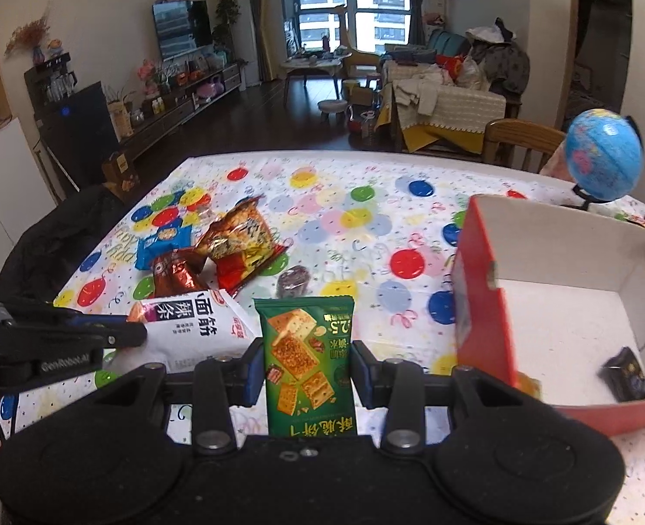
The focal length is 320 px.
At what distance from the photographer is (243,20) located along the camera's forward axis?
11.575 ft

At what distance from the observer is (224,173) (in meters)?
0.579

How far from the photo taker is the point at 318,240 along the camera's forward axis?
419 millimetres

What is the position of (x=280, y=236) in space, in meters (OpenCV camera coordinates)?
(-0.057, -0.035, 0.433)

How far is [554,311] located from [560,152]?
67.8cm

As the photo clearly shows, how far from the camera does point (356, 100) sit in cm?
286.9

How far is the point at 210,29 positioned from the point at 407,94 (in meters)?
3.352

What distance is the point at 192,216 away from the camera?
0.485 m

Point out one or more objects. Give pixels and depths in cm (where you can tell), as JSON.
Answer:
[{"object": "blue globe", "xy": [603, 153]}, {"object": "small dark packet", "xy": [627, 374]}, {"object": "wooden chair", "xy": [516, 142], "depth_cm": 75.4}, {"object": "green cracker packet", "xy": [306, 357], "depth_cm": 12.3}, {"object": "red box", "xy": [482, 305], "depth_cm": 23.6}]

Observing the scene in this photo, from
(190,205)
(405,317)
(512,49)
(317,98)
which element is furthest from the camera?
(317,98)

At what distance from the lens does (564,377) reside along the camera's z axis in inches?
9.85

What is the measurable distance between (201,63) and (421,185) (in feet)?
13.075

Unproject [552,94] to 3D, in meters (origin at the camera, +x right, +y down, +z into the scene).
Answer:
(1.526, -1.115, 1.507)

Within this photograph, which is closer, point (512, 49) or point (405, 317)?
point (405, 317)

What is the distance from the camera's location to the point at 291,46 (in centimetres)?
410.5

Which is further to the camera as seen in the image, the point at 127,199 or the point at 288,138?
the point at 288,138

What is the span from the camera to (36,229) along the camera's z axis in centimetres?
45.5

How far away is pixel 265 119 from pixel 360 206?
290.5 centimetres
